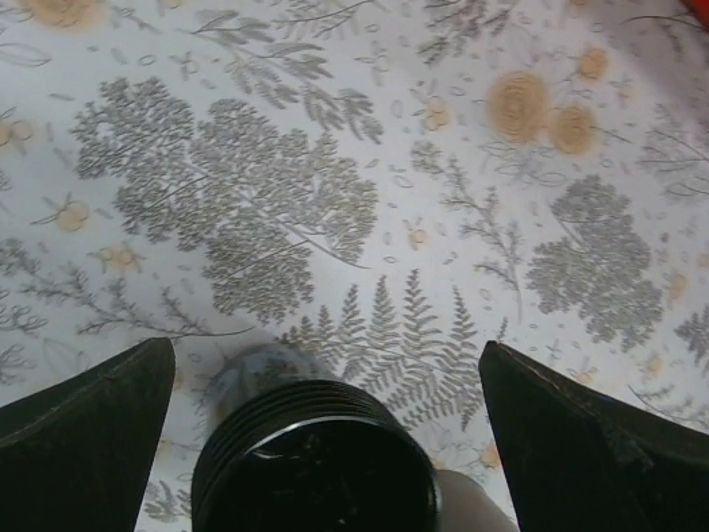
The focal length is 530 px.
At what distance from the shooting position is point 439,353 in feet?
1.061

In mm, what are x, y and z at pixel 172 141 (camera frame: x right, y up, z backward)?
(-88, 60, -256)

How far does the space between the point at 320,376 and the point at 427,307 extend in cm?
7.5

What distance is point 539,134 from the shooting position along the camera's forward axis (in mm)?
318

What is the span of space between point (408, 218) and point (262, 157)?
8.8cm

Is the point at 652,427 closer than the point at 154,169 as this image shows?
Yes

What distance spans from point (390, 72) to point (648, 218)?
0.659 feet

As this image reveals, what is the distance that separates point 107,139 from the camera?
24.6 centimetres

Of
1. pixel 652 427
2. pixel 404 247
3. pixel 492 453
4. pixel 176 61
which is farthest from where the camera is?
pixel 492 453

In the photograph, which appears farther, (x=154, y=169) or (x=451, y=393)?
(x=451, y=393)

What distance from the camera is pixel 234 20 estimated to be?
10.05 inches

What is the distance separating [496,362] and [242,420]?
0.092m

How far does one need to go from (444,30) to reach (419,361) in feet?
0.609

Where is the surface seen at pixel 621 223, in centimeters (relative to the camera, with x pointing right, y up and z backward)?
(17.3, 2.7, -34.9)

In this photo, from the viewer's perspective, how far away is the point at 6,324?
9.66 inches

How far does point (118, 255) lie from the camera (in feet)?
0.841

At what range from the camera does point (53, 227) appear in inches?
9.65

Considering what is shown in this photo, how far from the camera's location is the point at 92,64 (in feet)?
0.785

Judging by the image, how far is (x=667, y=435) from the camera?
83mm

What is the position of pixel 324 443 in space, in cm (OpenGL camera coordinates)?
(-1.4, -8.2, -24.0)

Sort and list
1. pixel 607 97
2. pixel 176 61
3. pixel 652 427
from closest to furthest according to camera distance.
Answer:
pixel 652 427 < pixel 176 61 < pixel 607 97

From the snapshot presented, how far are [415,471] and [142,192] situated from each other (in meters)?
0.179

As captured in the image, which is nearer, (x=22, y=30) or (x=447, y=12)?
(x=22, y=30)
